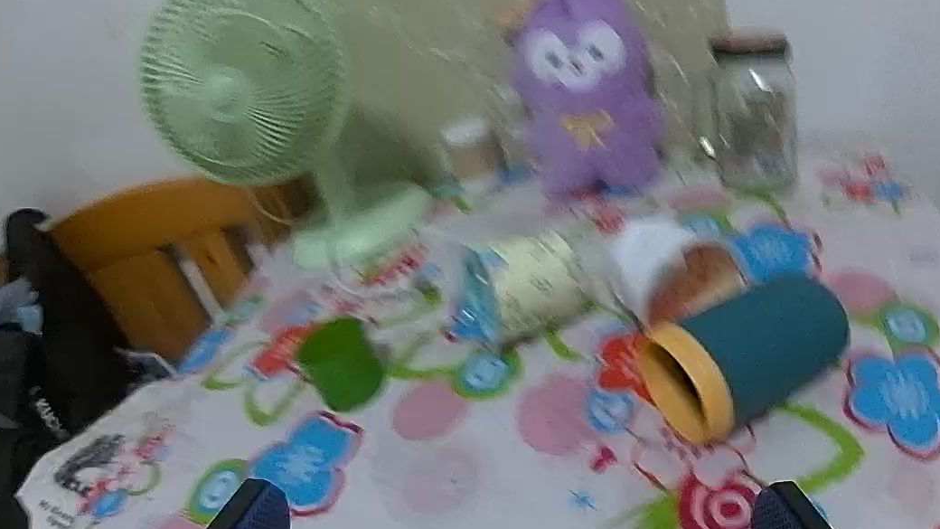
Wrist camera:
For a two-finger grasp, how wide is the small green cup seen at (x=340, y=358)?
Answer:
Roughly 4.8cm.
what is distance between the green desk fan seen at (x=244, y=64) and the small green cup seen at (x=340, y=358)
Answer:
Roughly 27.3cm.
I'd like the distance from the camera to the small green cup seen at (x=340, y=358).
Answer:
34.3cm from the camera.
